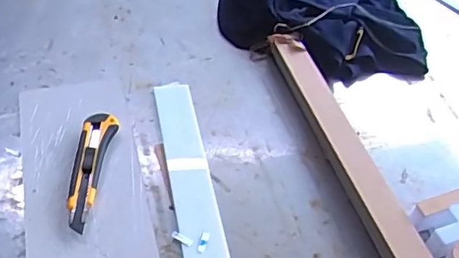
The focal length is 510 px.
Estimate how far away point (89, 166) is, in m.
0.596
